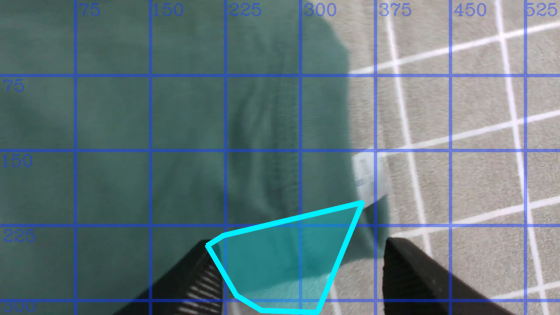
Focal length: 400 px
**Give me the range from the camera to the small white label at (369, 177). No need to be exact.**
about 18 centimetres

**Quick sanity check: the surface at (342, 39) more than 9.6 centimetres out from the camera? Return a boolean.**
true

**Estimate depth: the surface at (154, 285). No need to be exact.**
about 9 centimetres

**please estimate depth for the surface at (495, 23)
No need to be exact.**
about 18 centimetres

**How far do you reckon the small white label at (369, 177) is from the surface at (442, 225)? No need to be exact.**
about 4 centimetres

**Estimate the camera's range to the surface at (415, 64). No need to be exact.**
about 18 centimetres

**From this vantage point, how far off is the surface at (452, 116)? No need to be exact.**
about 18 centimetres

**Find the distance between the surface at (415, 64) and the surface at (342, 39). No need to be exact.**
about 4 centimetres

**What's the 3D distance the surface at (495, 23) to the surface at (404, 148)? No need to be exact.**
about 7 centimetres

